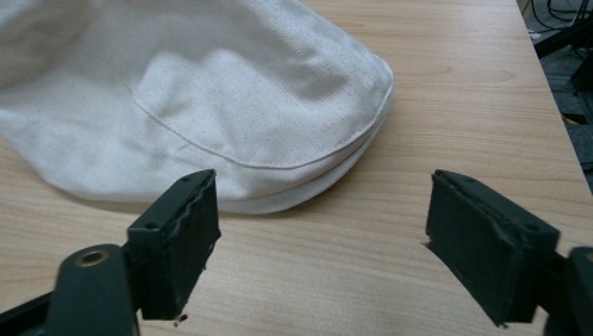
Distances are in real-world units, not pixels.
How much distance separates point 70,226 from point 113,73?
93 mm

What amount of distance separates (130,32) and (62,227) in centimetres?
11.8

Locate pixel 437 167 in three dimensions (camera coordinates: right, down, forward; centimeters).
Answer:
(8.3, 0.0, 17.8)

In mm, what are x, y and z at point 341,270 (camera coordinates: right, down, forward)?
(22, 49, 143)

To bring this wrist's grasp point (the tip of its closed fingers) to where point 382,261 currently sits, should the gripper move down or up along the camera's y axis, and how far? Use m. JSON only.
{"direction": "down", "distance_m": 0.038}

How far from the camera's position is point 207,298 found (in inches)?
5.50

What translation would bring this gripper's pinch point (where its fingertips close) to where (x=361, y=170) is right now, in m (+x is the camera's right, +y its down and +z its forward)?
(0.030, -0.005, 0.067)

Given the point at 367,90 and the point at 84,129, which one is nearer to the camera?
the point at 367,90

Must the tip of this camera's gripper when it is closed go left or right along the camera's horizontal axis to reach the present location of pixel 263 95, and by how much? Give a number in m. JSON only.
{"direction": "left", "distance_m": 0.025}

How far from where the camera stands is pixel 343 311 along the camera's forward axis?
13.2 centimetres

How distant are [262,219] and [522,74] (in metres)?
0.218

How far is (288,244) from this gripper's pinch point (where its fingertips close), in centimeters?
5.4

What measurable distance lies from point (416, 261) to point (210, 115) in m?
0.127

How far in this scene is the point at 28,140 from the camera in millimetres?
178

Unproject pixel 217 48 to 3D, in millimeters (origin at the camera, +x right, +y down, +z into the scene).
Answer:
(-41, -63, 160)

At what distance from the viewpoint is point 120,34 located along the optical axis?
0.175 meters

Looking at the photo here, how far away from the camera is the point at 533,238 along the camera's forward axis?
6.0 cm

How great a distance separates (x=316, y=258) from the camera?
0.148 meters

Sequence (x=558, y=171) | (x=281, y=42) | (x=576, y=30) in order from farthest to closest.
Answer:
(x=576, y=30)
(x=558, y=171)
(x=281, y=42)

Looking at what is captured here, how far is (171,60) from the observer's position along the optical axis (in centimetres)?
16.8

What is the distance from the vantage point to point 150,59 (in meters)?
0.173

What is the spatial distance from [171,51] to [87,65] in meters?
0.060

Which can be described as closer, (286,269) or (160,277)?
(160,277)

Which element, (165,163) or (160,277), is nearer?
(160,277)

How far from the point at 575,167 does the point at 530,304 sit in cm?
15.4

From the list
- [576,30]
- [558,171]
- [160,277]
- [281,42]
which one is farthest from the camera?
[576,30]

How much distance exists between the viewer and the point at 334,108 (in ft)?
0.488
